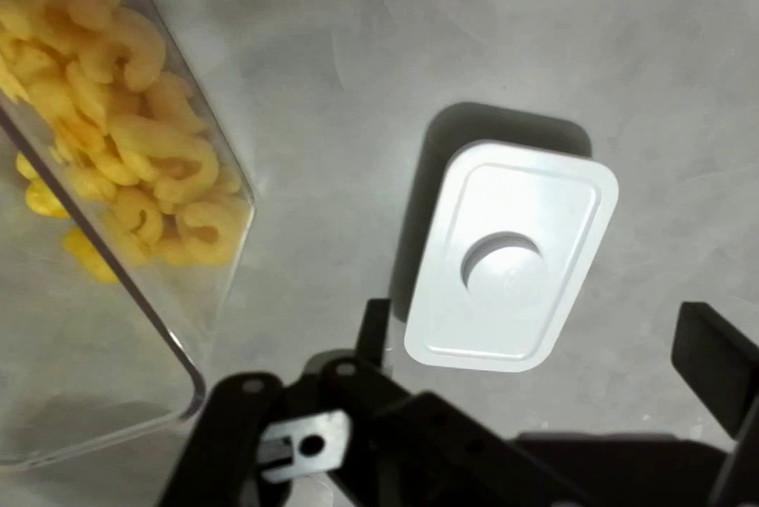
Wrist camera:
**the round button broader than 3.2 cm
1) Yes
2) No**
1)

**Estimate depth: the lid at column 527, row 198.
1) 30 cm
2) 43 cm**
1)

**What distance is the container at column 97, row 346 from the camera at?
1) 17 cm
2) 36 cm**
2)

**What's the depth to the round button?
1) 32 cm
2) 135 cm
3) 65 cm
4) 279 cm**
1)

